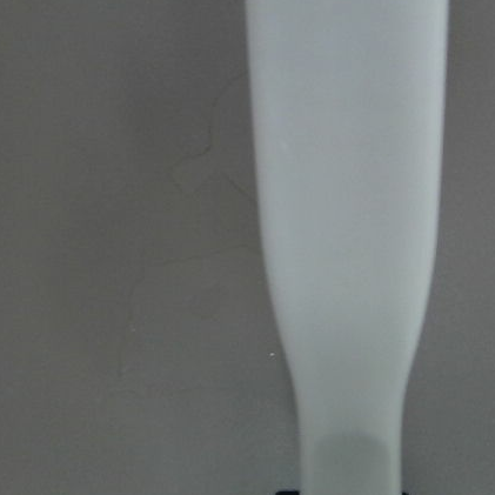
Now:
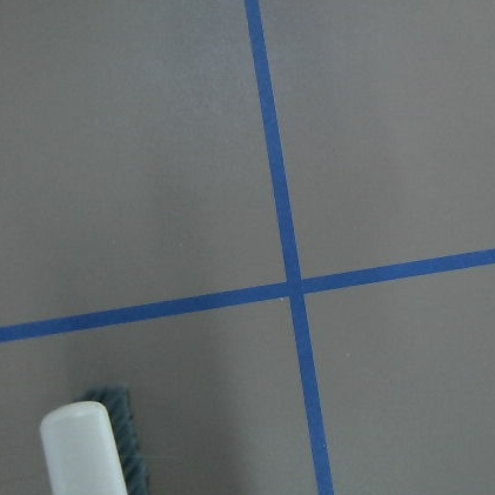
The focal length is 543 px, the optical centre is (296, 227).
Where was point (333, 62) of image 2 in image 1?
out of view
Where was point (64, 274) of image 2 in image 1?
out of view
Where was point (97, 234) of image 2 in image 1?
out of view
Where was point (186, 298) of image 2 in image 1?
out of view
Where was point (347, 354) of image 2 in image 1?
out of view
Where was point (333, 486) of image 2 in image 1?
out of view
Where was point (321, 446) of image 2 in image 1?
out of view
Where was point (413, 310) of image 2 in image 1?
out of view
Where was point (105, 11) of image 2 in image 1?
out of view
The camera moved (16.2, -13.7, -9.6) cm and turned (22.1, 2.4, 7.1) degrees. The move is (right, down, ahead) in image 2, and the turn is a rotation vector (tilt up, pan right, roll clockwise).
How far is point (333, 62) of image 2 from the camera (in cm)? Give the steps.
Match in image 1: out of view, so can't triangulate
Depth by eye ≈ 37.6 cm
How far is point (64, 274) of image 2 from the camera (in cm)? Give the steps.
Match in image 1: out of view, so can't triangulate
Depth by eye ≈ 35.7 cm
